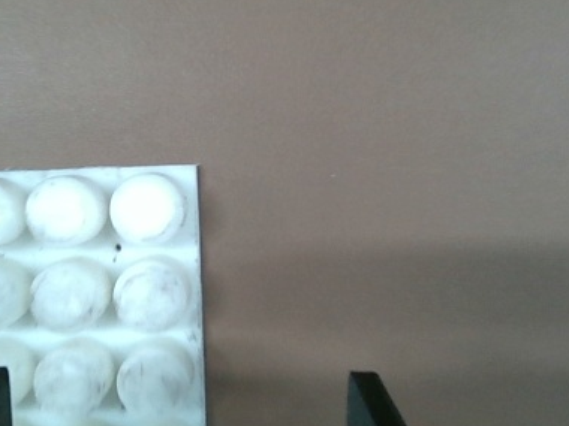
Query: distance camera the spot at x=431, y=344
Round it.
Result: About 9 inches.
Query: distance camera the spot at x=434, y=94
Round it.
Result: About 9 inches.
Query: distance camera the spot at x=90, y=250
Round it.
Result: About 9 inches.
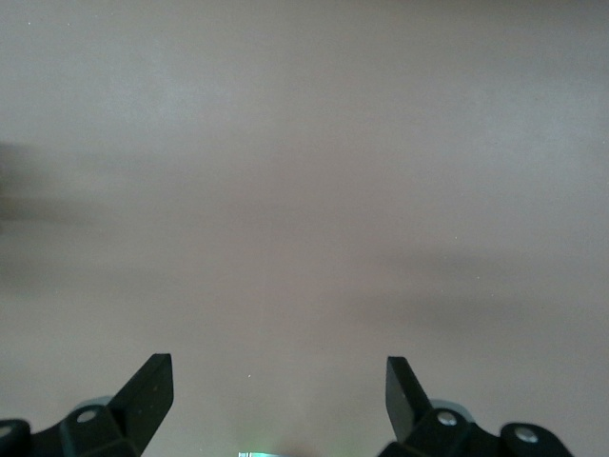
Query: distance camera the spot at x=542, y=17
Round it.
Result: About 21 inches.
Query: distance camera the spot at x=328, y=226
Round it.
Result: About 23 inches.
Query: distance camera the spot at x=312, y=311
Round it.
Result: About 24 inches.
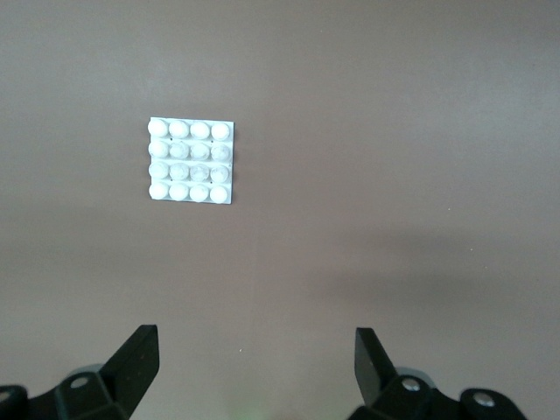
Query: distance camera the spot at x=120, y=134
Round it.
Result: About 21 inches.
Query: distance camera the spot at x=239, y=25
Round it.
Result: About 19 inches.
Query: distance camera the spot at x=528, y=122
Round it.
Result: About 20 inches.
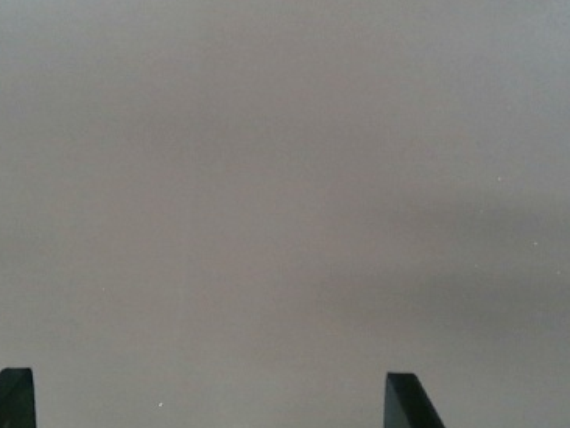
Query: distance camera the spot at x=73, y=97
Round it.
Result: About 22 inches.
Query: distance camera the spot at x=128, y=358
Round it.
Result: About 25 inches.
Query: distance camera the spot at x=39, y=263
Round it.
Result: About 24 inches.
